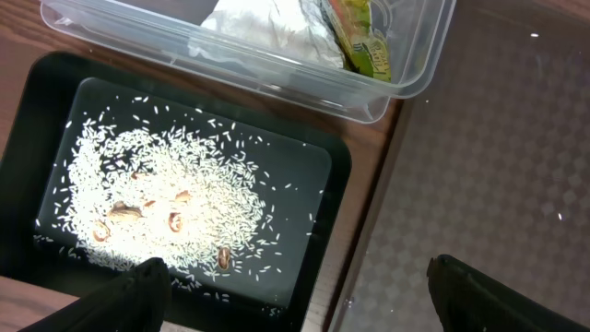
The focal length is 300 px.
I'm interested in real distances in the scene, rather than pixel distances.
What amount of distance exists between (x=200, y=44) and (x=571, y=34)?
357mm

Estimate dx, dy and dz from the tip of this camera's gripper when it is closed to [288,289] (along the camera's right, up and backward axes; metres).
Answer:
(-0.008, -0.083, -0.191)

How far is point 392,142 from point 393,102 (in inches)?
1.53

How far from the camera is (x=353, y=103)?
0.27 m

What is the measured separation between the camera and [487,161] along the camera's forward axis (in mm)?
294

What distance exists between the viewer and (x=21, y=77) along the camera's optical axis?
0.28m

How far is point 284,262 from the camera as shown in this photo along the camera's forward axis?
28.6 centimetres

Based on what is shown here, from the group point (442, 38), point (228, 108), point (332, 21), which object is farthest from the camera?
point (228, 108)

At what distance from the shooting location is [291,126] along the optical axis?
279 mm

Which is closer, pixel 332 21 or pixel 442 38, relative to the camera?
pixel 442 38

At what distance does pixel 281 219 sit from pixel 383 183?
0.344ft

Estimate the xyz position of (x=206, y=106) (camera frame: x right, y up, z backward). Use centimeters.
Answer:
(-8.4, 5.6, -28.0)

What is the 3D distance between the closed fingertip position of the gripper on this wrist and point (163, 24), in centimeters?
18.6

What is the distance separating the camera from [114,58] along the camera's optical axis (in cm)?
28.0

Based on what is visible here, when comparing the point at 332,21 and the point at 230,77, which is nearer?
the point at 332,21

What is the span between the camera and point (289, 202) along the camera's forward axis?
28.6cm

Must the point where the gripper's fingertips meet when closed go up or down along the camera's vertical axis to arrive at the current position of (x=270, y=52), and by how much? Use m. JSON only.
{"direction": "up", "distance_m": 0.111}

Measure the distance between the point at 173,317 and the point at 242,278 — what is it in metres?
0.07

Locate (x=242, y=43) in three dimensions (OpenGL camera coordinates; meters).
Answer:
(-0.037, 0.083, -0.202)

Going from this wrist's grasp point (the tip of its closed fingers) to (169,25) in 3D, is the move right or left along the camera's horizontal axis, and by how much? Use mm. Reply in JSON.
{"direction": "left", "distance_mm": 84}

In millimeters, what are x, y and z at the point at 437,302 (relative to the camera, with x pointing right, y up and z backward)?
(42, -40, -88)

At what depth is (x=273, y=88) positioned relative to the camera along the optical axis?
283 mm

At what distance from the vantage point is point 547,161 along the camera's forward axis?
11.67 inches

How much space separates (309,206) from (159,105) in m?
0.17

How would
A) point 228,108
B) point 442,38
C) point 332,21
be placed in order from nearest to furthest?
point 442,38 → point 332,21 → point 228,108

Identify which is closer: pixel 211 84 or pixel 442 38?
pixel 442 38

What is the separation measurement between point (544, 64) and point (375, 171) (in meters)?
0.20
